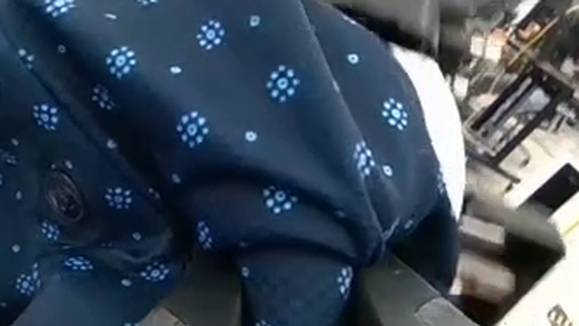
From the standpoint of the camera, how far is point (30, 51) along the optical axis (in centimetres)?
9.1

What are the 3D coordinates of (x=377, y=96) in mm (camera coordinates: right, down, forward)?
(15, -12, 102)

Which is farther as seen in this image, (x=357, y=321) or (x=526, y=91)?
(x=526, y=91)

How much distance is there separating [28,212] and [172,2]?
5.2 centimetres

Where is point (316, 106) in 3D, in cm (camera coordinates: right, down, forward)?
(0.4, -0.9, 9.0)

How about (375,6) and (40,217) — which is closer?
(40,217)

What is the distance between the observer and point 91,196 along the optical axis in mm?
100

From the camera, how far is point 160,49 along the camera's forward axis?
8.9 centimetres

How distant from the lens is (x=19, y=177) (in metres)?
0.106

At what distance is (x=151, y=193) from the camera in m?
0.097

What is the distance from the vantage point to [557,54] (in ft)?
14.836

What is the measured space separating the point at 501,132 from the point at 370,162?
4763 millimetres

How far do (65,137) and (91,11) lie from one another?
2.3cm

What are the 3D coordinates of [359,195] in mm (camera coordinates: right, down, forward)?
(10, 5, 89)

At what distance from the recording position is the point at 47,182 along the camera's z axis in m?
0.103

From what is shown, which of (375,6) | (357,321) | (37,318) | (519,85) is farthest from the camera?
(519,85)

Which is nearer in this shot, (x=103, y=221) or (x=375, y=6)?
(x=103, y=221)

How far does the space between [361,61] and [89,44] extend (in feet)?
0.154

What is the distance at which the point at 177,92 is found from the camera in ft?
0.287

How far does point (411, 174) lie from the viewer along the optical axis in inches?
3.92

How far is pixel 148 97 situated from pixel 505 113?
15.719 feet

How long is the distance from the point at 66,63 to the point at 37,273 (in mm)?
44

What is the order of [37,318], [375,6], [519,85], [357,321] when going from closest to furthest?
[357,321] → [37,318] → [375,6] → [519,85]
